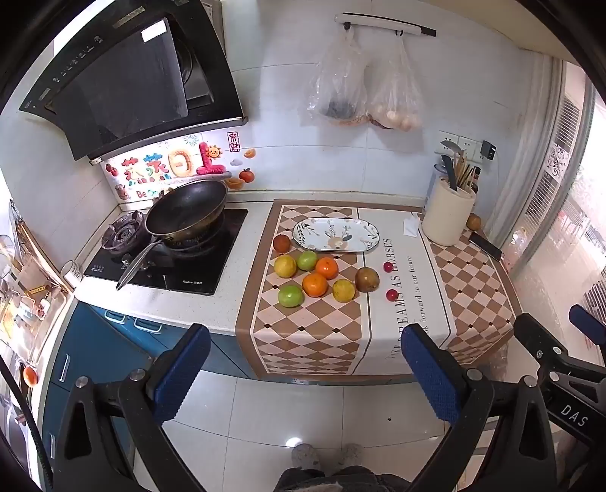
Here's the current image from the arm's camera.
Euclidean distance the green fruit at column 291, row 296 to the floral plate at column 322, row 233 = 28 centimetres
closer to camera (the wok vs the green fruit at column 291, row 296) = the green fruit
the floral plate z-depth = 76 centimetres
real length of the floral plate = 28 centimetres
